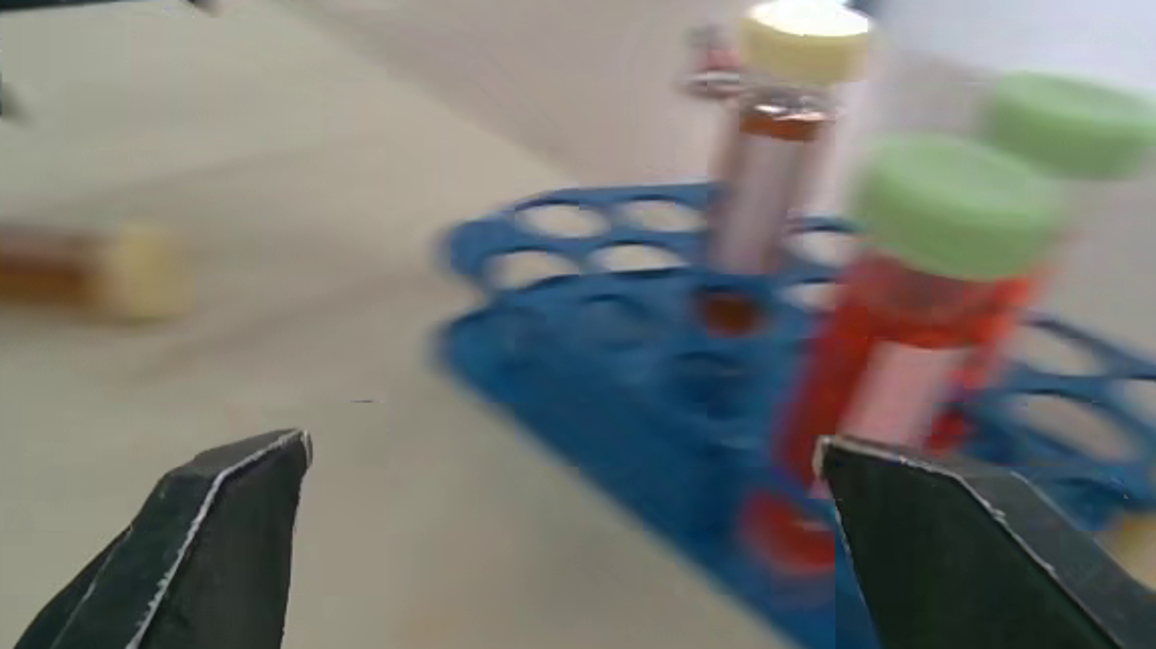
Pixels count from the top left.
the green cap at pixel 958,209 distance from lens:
14.1 cm.
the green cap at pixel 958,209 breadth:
3.7 cm.
